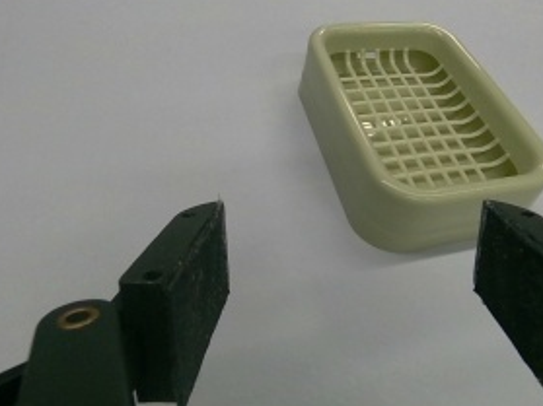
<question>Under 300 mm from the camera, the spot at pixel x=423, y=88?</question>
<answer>Yes.</answer>
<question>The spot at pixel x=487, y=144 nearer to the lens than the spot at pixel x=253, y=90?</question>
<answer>Yes.</answer>
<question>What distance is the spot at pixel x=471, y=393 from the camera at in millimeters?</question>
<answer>Around 140 mm.</answer>
